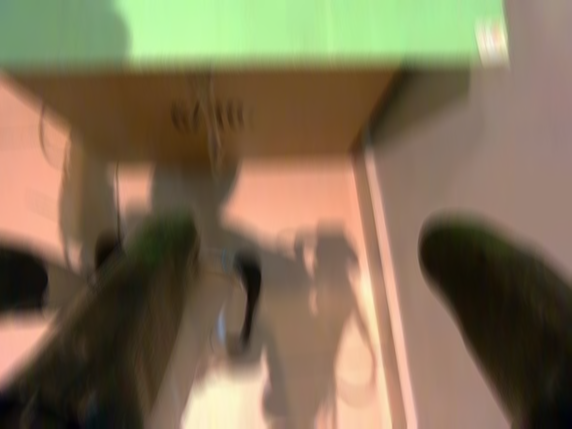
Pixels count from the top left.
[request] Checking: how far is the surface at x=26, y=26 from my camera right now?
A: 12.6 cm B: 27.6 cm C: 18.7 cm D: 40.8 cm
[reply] B
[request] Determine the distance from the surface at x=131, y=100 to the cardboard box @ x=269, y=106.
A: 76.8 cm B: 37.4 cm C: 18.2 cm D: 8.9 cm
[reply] C
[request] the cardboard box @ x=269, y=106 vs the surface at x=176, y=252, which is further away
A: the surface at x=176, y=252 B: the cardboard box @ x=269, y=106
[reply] B
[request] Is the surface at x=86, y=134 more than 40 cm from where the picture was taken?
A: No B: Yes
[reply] B
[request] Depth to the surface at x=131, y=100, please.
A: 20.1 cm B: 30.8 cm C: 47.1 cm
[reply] C
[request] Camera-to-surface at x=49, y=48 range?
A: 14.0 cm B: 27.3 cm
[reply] B
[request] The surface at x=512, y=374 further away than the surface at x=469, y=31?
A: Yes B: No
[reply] B
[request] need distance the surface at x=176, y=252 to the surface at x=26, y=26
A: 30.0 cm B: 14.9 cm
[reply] A
